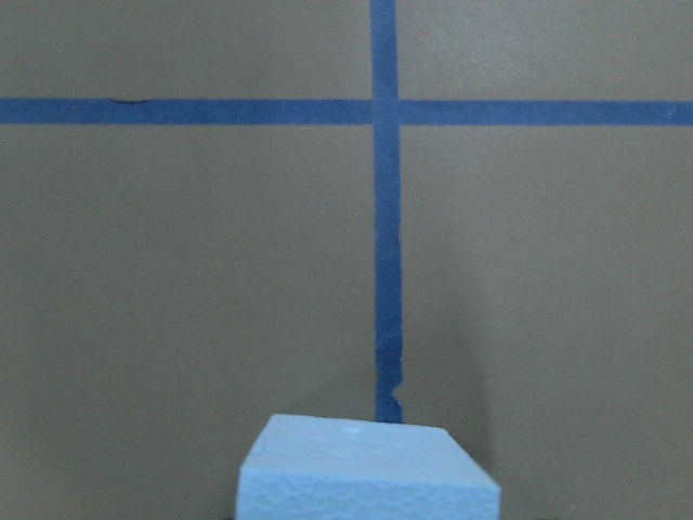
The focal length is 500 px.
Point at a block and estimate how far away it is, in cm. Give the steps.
Pixel: (311, 468)
Endpoints: (242, 467), (479, 467)
Size in pixels = 479 - 242 = 237 px
Real size: about 5.8 cm
Depth = focal length * real size / size in pixels = 500 * 5.8 / 237 = 12.2 cm
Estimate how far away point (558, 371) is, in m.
0.179
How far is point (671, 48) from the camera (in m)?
0.192
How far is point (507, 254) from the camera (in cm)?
18.3
